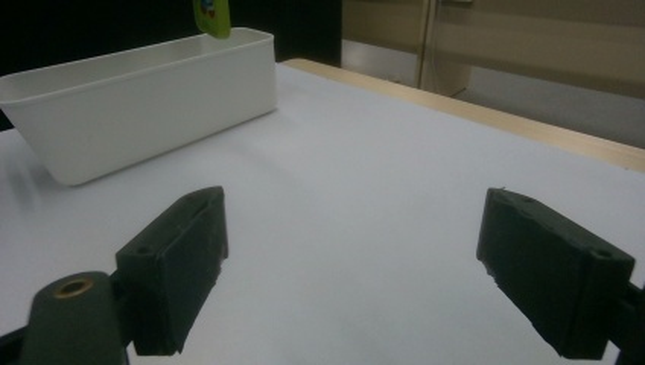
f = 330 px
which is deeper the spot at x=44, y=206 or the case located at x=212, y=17 the case located at x=212, y=17
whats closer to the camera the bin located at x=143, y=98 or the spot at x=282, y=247 the spot at x=282, y=247
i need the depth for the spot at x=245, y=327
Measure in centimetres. 20.3 centimetres
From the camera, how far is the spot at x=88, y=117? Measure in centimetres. 30.7 centimetres
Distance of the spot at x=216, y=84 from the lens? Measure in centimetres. 37.3 centimetres
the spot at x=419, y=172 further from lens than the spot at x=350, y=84 no
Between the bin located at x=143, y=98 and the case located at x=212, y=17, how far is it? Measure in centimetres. 11.8 centimetres
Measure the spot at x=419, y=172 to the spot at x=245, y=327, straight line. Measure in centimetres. 21.1 centimetres
